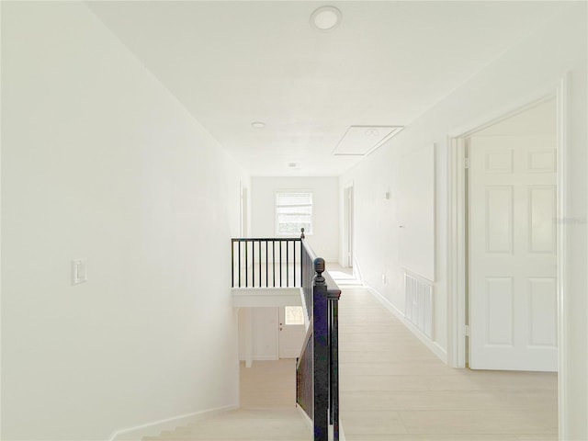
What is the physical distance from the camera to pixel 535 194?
2.90 m

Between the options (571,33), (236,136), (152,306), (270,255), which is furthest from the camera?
(270,255)

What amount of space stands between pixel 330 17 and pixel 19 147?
160 centimetres

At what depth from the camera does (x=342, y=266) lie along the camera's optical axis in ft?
28.7

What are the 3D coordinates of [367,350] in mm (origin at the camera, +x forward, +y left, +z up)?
(3391, -781, -1390)

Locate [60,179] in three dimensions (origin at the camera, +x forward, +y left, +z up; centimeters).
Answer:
(148, 109, 19)

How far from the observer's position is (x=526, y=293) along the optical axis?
2.86m

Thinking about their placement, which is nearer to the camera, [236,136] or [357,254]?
[236,136]

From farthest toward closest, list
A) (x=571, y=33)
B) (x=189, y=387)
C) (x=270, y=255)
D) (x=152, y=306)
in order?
(x=270, y=255) → (x=189, y=387) → (x=152, y=306) → (x=571, y=33)

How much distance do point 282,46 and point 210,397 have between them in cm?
407

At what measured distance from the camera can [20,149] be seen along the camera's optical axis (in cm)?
126

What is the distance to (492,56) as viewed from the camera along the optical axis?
2.23 metres

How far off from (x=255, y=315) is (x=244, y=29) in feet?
23.2

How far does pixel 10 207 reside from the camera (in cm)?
121

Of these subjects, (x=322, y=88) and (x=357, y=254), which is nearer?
(x=322, y=88)

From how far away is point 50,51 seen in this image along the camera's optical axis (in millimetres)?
1411

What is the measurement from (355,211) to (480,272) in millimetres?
4626

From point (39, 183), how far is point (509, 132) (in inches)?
136

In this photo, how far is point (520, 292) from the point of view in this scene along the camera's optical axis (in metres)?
2.87

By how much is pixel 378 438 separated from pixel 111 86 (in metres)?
2.76

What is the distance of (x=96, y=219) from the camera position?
1759 mm

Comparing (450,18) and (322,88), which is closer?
(450,18)

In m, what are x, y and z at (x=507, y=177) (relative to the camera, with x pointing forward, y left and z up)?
(2.91, -1.96, 0.39)
